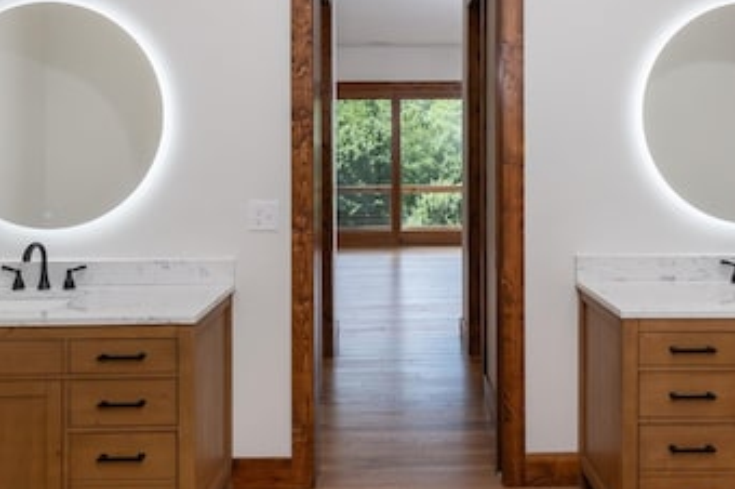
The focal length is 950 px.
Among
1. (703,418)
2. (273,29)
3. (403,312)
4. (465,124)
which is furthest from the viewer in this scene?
(403,312)

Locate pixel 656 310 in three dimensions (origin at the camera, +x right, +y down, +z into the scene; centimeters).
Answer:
(85, 19, 274)

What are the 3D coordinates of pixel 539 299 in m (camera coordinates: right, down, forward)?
(0.63, 0.20, 3.45)

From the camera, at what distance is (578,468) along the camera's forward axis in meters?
3.44

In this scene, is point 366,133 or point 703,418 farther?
point 366,133

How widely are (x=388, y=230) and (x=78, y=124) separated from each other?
955cm

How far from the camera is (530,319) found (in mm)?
3452

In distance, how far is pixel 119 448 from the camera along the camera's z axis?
276 centimetres

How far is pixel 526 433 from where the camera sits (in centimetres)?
345

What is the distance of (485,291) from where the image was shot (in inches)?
191

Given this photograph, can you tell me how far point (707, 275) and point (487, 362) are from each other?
5.83 ft

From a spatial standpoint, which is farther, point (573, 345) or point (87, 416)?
point (573, 345)

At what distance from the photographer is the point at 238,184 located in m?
3.43

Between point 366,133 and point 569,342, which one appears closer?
point 569,342

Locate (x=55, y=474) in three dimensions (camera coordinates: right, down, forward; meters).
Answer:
(-0.89, 0.66, 2.77)

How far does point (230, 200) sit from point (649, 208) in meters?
1.53

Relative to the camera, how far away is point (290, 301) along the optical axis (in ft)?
11.3

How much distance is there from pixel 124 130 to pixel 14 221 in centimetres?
51

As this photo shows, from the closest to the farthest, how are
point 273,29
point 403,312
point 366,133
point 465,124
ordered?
point 273,29 < point 465,124 < point 403,312 < point 366,133

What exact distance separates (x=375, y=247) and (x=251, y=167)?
9.42m

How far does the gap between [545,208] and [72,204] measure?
171 cm

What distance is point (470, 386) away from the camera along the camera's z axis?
5.02 metres

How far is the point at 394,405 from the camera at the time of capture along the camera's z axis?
4636 mm
